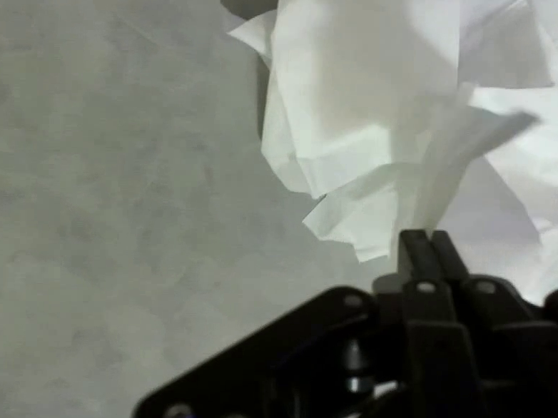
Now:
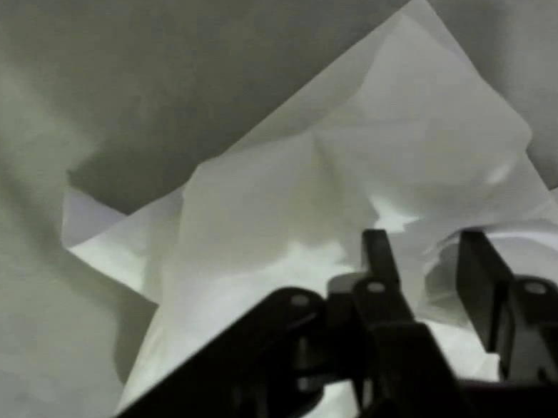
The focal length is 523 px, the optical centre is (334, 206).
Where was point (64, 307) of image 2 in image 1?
[221, 87]
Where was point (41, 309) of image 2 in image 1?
[208, 89]
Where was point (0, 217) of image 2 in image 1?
[181, 31]
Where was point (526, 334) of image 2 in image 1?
on the gripper
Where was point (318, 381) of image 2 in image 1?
on the gripper
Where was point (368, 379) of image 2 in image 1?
on the gripper
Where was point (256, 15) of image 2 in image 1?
out of view
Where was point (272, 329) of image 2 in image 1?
on the gripper
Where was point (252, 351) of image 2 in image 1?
on the gripper
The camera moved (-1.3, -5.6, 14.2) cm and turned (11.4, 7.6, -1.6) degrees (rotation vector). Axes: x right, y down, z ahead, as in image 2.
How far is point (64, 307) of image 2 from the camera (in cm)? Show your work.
Same point in image 1: (221, 87)
Lens distortion: small
Corrected for the turn = (221, 87) rotated by (-11.4, -7.6, 1.6) degrees = (152, 187)
Parallax in y = 187 - 307 = -120 px
Pixels from centre = 187 - 206 = -19 px
Depth = (focal length * move down - pixels from centre * move ahead) / parallax = (523 * (-5.6) - (-19) * 14.2) / (-120) = (-2928.8 - (-269.8)) / (-120) = -2659 / (-120) = 22.2 cm
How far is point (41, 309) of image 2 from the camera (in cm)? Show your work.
Same point in image 1: (208, 89)
Lens distortion: small
Corrected for the turn = (208, 89) rotated by (-11.4, -7.6, 1.6) degrees = (138, 188)
Parallax in y = 188 - 309 = -121 px
Pixels from centre = 188 - 206 = -18 px
Depth = (focal length * move down - pixels from centre * move ahead) / parallax = (523 * (-5.6) - (-18) * 14.2) / (-121) = (-2928.8 - (-255.6)) / (-121) = -2673.2 / (-121) = 22.1 cm
